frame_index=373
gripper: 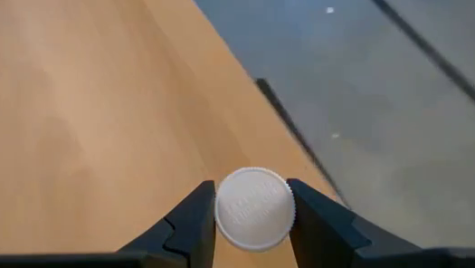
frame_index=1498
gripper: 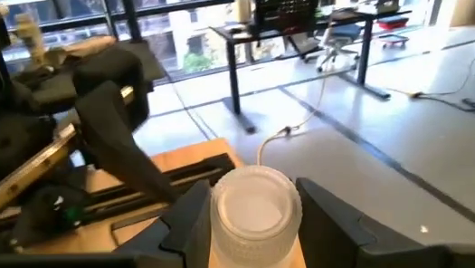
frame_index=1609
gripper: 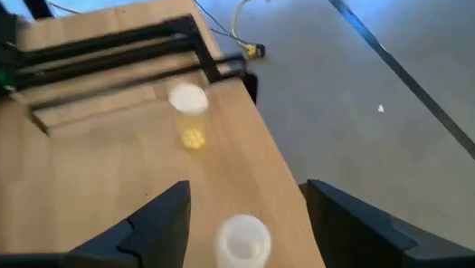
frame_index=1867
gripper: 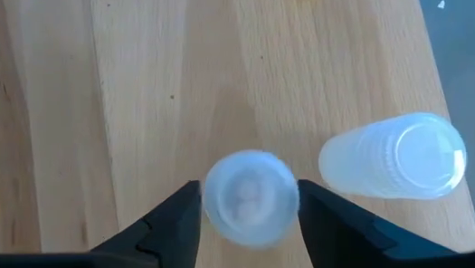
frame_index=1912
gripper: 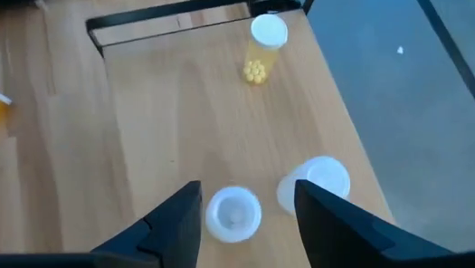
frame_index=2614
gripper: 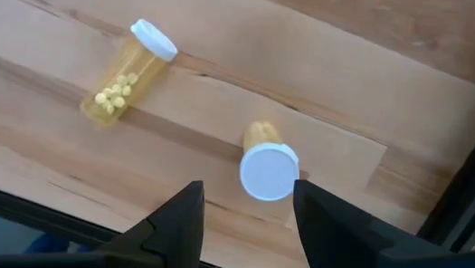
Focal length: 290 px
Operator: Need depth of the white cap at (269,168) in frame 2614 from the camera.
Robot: around 13.5 cm
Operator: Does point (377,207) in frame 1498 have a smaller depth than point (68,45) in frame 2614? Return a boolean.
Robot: false
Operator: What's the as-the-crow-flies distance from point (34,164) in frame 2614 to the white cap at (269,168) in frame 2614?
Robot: around 17.2 cm
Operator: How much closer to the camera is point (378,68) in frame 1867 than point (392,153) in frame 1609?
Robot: 131.0 cm
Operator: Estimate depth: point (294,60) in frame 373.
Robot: around 146.2 cm
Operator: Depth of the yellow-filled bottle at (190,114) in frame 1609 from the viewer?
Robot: around 21.8 cm
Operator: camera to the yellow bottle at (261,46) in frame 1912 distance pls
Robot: around 20.9 cm
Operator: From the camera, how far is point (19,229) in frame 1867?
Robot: around 26.9 cm
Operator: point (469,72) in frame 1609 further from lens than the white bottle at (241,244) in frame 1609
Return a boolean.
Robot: true
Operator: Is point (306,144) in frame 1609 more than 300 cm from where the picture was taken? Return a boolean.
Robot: false
